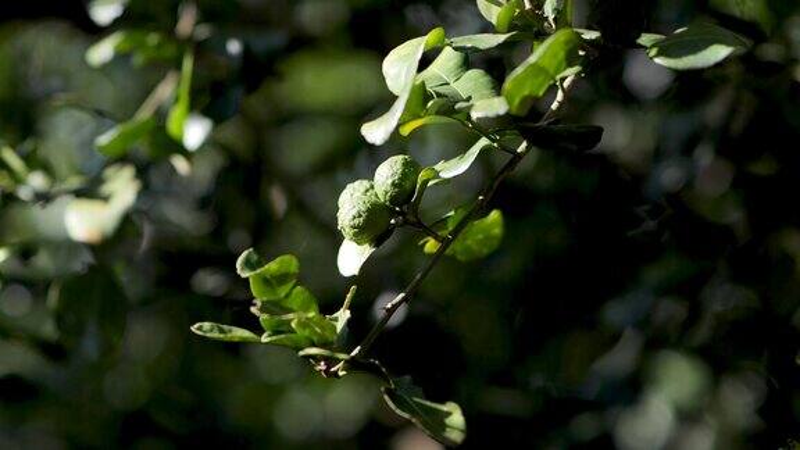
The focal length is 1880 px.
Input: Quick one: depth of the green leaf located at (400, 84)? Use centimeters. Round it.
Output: 107 cm from the camera.
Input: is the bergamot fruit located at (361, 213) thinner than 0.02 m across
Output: no
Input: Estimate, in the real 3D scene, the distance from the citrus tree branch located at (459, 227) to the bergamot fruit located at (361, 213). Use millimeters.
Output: 63 mm
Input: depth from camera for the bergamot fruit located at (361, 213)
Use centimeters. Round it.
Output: It's 111 cm away.
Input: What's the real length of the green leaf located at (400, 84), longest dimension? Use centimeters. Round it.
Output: It's about 7 cm long.
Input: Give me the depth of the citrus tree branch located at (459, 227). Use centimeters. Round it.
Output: 113 cm or so.
